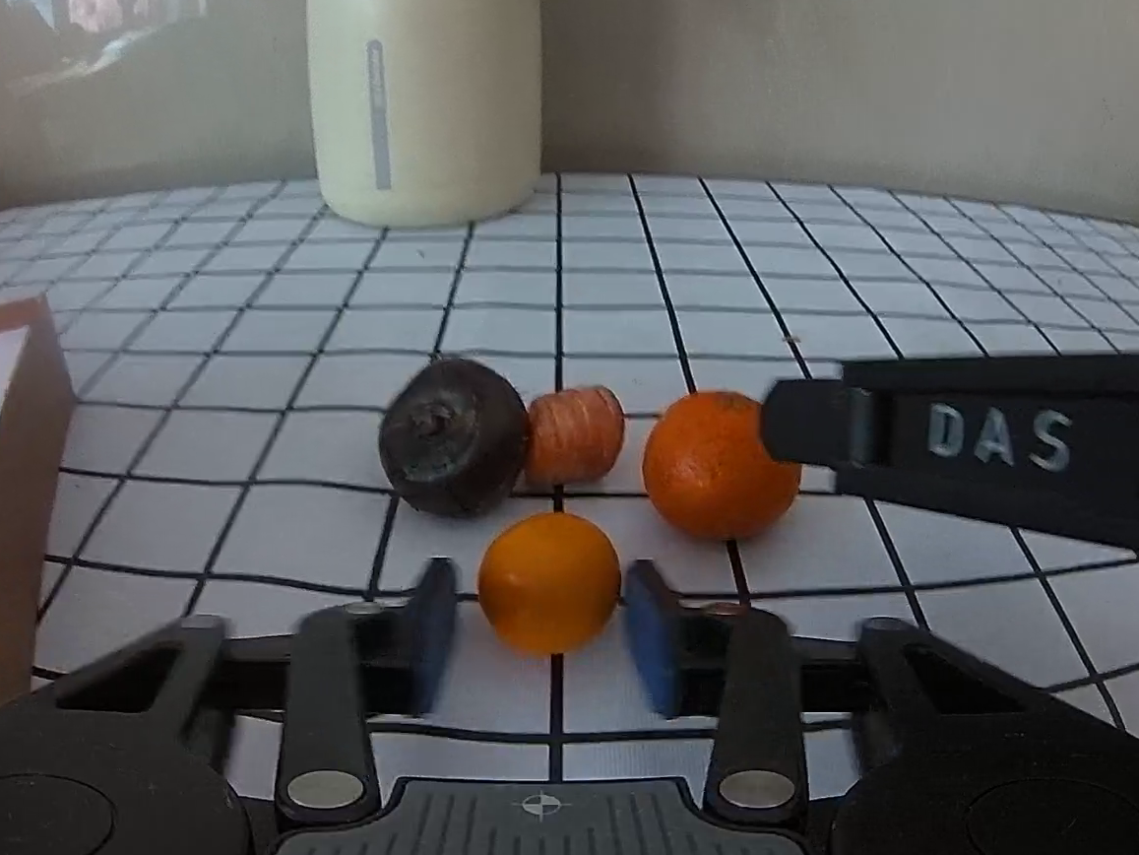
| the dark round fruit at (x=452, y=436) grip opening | 4.1 cm. |
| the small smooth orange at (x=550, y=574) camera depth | 13.9 cm. |
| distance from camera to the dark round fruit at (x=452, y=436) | 19.2 cm. |
